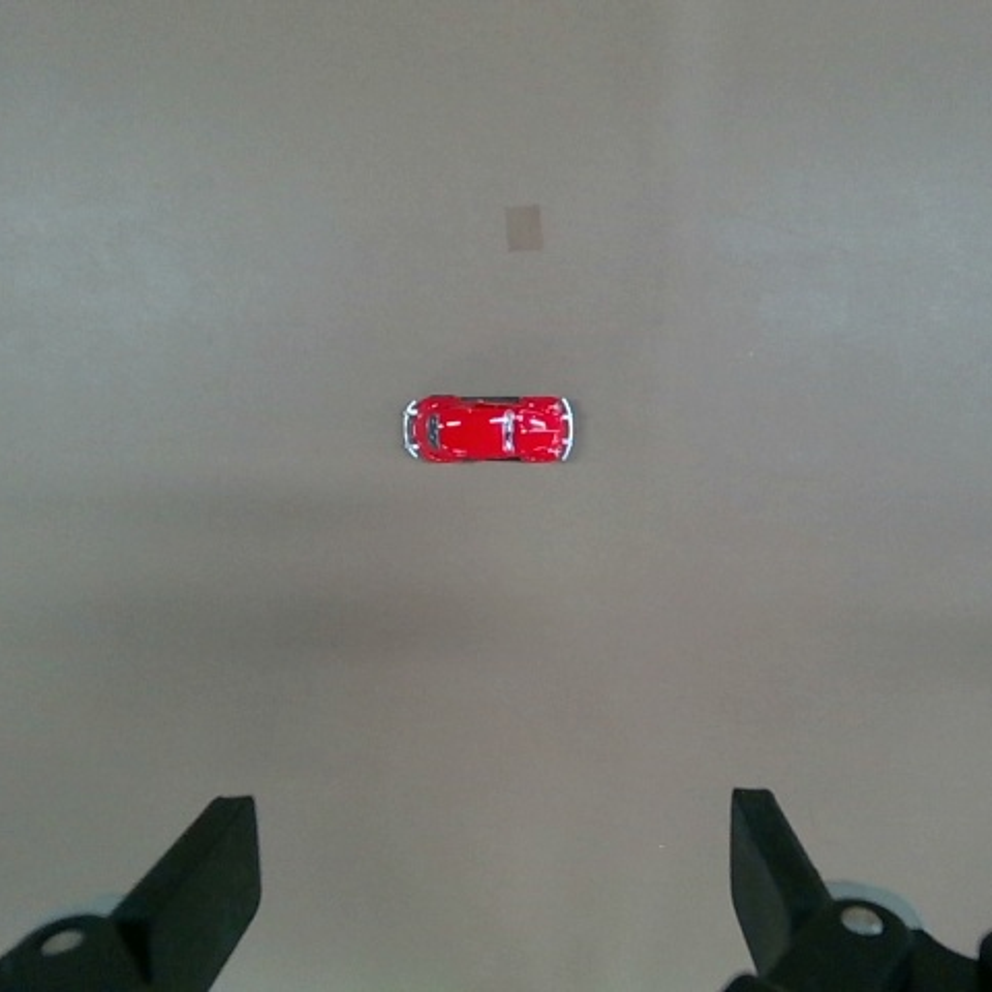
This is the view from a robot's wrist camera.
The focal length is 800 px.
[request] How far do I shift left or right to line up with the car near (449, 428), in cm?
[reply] For the fingers to line up with the car near (449, 428), the hand should shift 5.7 centimeters left.
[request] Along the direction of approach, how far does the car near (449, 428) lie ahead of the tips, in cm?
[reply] Ignoring sideways offset, the car near (449, 428) is ahead of the fingertips along the approach axis by 37.7 centimeters.
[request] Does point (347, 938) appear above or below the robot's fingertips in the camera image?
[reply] In the camera image, point (347, 938) is below the robot's fingertips.
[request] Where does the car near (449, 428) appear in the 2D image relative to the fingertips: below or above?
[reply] The car near (449, 428) appears above the fingertips in the 2D image.
